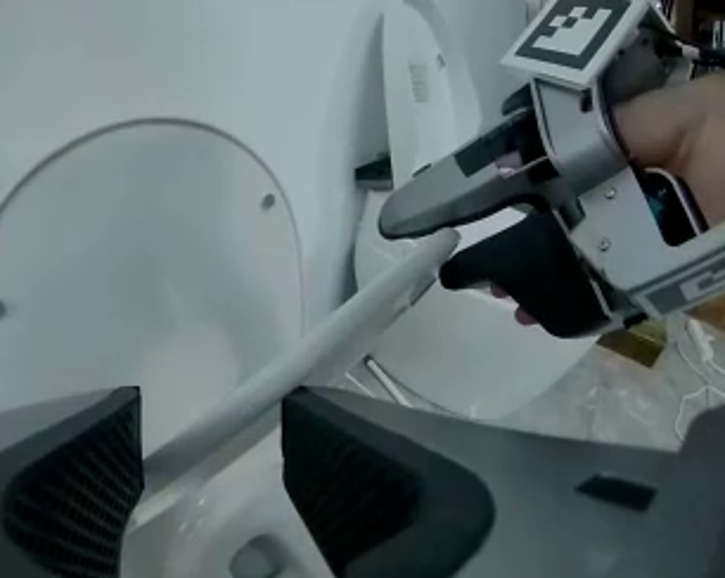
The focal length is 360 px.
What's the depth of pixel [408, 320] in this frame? Roughly 959 millimeters.
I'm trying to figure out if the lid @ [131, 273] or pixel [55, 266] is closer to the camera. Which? Pixel [55, 266].
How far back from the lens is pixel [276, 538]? Roughly 544 millimeters.
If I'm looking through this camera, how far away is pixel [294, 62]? Roughly 592 millimeters.
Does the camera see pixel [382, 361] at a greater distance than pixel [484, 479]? Yes.
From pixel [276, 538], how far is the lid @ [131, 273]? Roughly 518 millimeters.
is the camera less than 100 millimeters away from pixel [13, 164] No.
